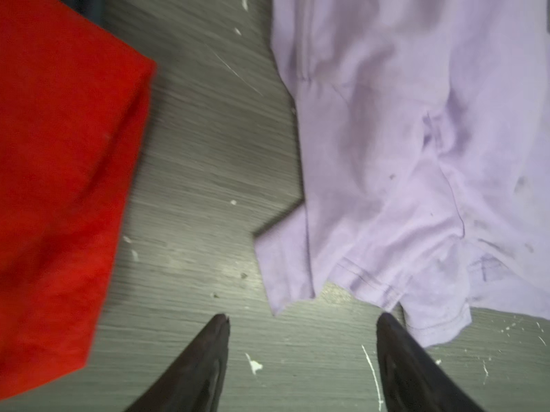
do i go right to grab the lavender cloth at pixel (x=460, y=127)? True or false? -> true
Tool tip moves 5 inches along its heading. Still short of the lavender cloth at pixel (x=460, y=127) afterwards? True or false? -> false
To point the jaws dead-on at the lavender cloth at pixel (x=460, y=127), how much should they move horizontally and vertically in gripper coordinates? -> right by 4.2 inches / up by 2.3 inches
